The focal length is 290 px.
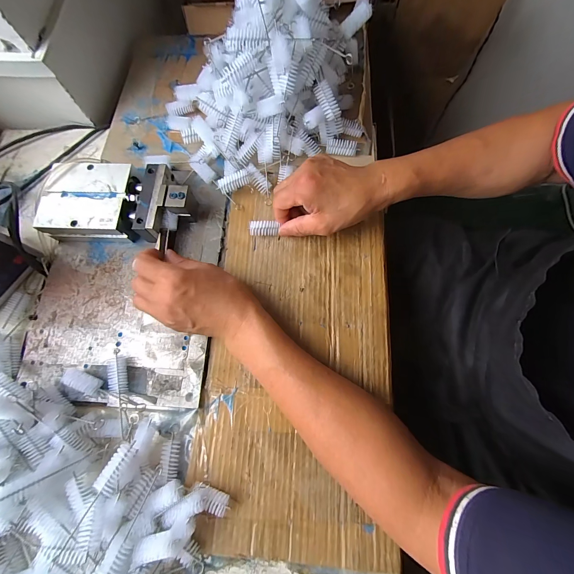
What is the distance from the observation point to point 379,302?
358 millimetres

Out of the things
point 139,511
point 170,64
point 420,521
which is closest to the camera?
point 420,521

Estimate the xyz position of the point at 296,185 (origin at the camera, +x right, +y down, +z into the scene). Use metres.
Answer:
(0.010, -0.109, 0.312)

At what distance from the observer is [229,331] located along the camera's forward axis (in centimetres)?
30.9

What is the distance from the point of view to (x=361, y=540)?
28.9 centimetres

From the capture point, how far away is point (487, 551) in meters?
0.181

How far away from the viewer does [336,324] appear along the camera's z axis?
0.351 m

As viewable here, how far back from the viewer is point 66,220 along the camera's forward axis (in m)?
0.361

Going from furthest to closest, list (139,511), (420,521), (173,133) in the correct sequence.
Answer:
(173,133) > (139,511) > (420,521)

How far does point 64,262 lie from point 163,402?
23.6cm

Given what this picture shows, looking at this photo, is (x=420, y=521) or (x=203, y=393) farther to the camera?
(x=203, y=393)

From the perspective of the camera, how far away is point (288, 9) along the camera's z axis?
326 mm

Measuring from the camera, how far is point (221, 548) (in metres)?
0.292

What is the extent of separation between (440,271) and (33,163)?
651 mm

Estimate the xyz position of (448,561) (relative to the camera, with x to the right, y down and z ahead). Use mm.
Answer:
(111, 189, 200)

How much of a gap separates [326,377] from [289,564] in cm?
18.8

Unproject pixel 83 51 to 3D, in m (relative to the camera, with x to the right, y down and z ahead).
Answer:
(-0.427, -0.494, 0.610)

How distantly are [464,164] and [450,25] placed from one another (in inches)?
16.87

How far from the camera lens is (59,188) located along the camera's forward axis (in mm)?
378

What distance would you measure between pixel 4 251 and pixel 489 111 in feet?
3.697

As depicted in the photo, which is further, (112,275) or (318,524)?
(112,275)

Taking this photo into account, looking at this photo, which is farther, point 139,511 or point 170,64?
point 170,64

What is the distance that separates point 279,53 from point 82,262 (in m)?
0.349
